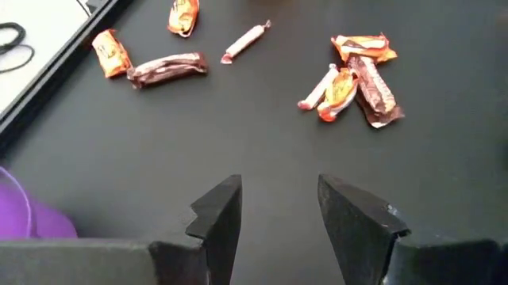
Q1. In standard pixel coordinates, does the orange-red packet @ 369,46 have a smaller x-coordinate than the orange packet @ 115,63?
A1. No

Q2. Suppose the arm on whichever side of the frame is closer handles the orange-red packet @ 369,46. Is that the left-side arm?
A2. No

